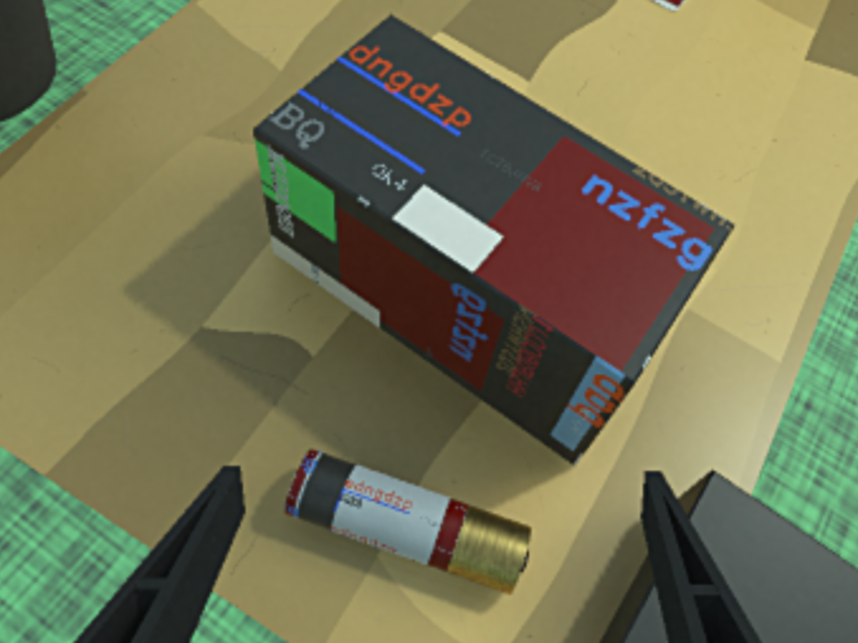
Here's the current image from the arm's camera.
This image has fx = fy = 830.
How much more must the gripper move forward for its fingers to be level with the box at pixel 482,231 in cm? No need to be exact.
7 cm ahead.
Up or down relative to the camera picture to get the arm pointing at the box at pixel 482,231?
That's a move up.
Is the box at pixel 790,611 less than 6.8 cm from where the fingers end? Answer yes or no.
no
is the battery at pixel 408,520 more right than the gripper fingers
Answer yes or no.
no
